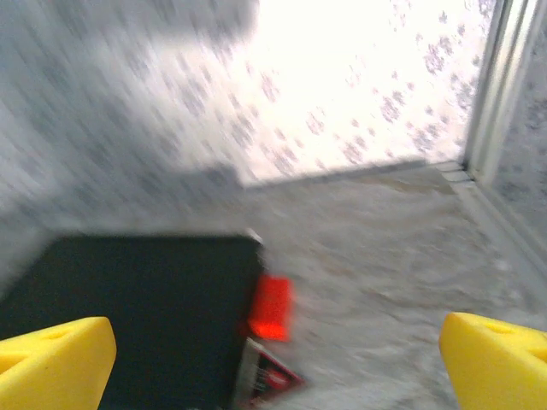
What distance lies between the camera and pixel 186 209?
1.813ft

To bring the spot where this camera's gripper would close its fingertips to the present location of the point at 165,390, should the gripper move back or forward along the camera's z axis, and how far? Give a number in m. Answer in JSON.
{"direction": "forward", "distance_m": 0.169}

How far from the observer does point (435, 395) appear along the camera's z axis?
28.7 cm

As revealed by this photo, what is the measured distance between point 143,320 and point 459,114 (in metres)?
0.529

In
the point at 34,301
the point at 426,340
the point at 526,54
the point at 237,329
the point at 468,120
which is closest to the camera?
the point at 237,329

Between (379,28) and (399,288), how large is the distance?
0.336m

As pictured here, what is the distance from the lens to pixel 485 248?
396 millimetres

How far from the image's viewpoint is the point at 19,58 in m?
0.437

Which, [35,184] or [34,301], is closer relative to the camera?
[34,301]

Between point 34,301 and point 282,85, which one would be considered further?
point 282,85

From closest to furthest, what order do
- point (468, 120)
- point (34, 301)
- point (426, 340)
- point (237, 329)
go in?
point (237, 329) → point (426, 340) → point (34, 301) → point (468, 120)

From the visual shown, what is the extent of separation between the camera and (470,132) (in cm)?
53.6

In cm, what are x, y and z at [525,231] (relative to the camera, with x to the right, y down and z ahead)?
(32.3, 3.3, 42.5)

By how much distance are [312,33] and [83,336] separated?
454 millimetres

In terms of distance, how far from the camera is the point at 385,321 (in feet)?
1.135

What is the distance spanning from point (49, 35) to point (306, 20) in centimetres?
33.0

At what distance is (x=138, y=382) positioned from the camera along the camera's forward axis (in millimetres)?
271

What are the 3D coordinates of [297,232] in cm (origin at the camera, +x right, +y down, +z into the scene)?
(3.1, 3.8, 46.9)

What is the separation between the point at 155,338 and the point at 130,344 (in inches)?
0.94

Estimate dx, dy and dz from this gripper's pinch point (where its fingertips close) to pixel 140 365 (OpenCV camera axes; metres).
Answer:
(-0.116, 0.101, 0.190)

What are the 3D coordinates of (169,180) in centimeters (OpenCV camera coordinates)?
(-17.8, -4.2, 56.4)

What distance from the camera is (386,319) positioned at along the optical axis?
348 mm

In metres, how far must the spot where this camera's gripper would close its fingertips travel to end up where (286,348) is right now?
0.271

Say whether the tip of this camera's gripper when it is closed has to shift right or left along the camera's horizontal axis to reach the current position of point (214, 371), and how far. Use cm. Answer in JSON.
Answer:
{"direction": "left", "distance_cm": 5.0}

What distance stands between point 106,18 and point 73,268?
0.311 m

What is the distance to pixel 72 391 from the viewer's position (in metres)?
0.077

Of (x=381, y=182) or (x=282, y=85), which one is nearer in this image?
(x=282, y=85)
